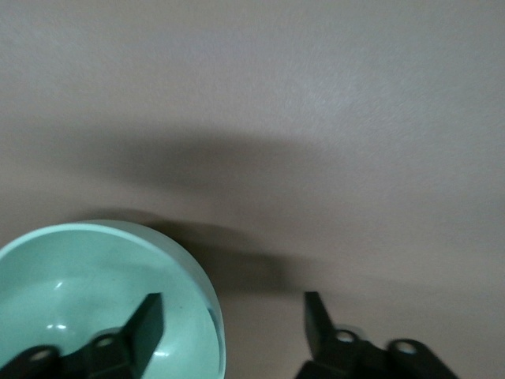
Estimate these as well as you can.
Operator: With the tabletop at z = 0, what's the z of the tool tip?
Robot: 0.034 m
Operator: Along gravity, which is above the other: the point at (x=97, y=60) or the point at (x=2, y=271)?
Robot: the point at (x=2, y=271)
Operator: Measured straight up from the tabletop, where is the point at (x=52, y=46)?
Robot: 0.000 m
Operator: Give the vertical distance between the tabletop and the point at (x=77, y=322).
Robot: 0.019 m
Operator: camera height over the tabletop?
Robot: 0.182 m
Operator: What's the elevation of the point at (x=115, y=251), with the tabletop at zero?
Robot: 0.016 m
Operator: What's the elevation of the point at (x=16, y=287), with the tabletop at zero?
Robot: 0.039 m
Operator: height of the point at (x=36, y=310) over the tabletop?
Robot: 0.029 m
